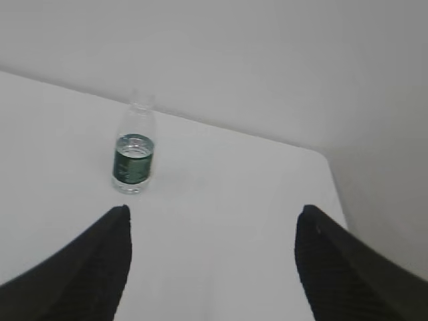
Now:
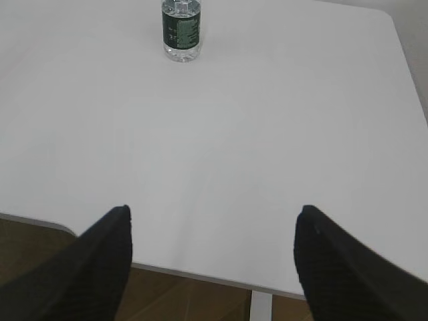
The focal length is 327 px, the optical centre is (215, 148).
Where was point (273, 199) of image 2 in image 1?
out of view
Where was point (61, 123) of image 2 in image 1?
out of view
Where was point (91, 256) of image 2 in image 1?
on the gripper
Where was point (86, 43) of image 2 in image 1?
[28, 167]
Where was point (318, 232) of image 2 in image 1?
on the gripper
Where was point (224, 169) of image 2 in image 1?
out of view
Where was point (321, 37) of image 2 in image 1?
[266, 177]
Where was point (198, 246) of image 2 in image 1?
out of view
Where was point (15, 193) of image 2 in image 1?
out of view
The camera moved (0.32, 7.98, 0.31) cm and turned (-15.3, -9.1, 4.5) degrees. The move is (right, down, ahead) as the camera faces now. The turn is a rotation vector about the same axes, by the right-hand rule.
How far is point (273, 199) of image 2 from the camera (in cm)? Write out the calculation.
Match in image 1: out of view, so can't triangulate
Estimated depth ≈ 38.8 cm
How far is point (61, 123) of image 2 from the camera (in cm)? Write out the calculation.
Match in image 1: out of view, so can't triangulate
Estimated depth ≈ 43.6 cm
